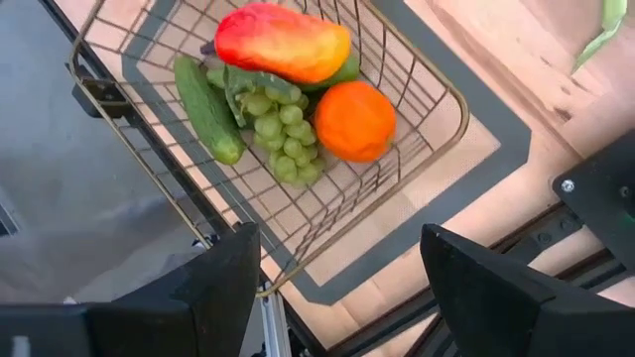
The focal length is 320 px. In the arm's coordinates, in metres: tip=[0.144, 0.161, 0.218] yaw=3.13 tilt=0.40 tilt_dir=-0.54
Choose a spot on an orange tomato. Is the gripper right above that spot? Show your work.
Orange tomato: at (355, 119)
Spot straight below the gripper: (406, 165)
Offset right in the picture ≈ -0.039 m
Offset up in the picture ≈ 0.044 m
Picture right, in the arm's axes = (cos(yaw), sin(yaw)) = (cos(3.13), sin(3.13)) = (-1.000, 0.012)
Picture up, in the arm's axes = (-sin(yaw), cos(yaw)) = (-0.012, -1.000)
Move = offset right × picture right + offset up × picture up = -0.039 × (-1.000, 0.012) + 0.044 × (-0.012, -1.000) = (0.038, -0.044) m
New position = tip + move = (0.144, 0.161) + (0.038, -0.044) = (0.182, 0.117) m
Length of the move = √(0.038² + (-0.044)²) = 0.058 m
Lined up (within 0.02 m)? 0.058 ≥ 0.02, so no
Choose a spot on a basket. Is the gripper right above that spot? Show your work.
Basket: at (140, 31)
Spot straight below the gripper: (406, 165)
Offset right in the picture ≈ -0.337 m
Offset up in the picture ≈ 0.161 m
Picture right, in the arm's axes = (cos(yaw), sin(yaw)) = (cos(3.13), sin(3.13)) = (-1.000, 0.012)
Picture up, in the arm's axes = (-sin(yaw), cos(yaw)) = (-0.012, -1.000)
Move = offset right × picture right + offset up × picture up = -0.337 × (-1.000, 0.012) + 0.161 × (-0.012, -1.000) = (0.335, -0.165) m
New position = tip + move = (0.144, 0.161) + (0.335, -0.165) = (0.479, -0.004) m
Length of the move = √(0.335² + (-0.165)²) = 0.373 m
Lined up (within 0.02 m)? 0.373 ≥ 0.02, so no
